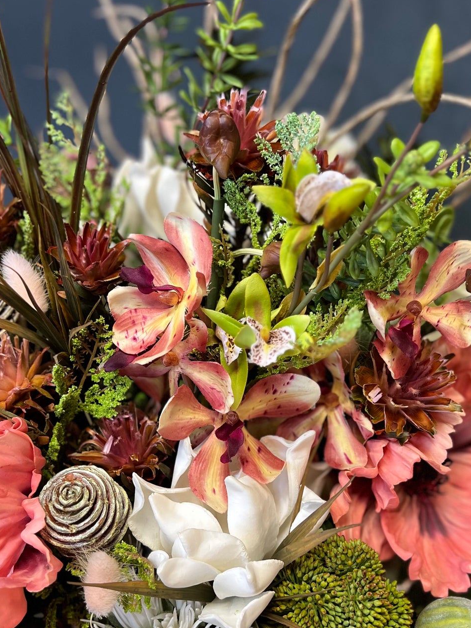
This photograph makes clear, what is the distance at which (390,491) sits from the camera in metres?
0.43

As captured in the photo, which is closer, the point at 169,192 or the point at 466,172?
the point at 466,172

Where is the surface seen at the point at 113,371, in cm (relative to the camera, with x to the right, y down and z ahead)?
(-8, 4, 44)

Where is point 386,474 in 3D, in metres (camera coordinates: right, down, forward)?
(0.11, 0.11, 0.43)

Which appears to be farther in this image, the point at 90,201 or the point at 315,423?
the point at 90,201

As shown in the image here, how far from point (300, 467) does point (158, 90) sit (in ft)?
1.48

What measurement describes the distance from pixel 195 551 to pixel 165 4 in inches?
24.1

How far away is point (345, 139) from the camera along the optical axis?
84cm

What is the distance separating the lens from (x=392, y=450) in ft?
1.43

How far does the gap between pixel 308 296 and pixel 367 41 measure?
73 centimetres

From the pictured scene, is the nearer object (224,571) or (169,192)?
(224,571)

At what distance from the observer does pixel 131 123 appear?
4.06 feet

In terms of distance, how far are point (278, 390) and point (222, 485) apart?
74 millimetres

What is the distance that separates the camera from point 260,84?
1086 millimetres

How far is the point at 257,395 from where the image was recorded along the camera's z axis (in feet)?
1.41

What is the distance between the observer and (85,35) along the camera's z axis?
4.16ft

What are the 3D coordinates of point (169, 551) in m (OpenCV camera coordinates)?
(-0.05, 0.16, 0.42)

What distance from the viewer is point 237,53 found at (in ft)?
1.80

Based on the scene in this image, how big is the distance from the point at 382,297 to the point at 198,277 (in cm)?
13

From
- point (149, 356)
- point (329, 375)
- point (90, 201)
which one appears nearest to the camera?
point (149, 356)

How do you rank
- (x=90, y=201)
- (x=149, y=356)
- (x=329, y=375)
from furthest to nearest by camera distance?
(x=90, y=201) > (x=329, y=375) > (x=149, y=356)

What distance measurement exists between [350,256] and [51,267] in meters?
0.23

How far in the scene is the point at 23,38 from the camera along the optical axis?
1.34 meters
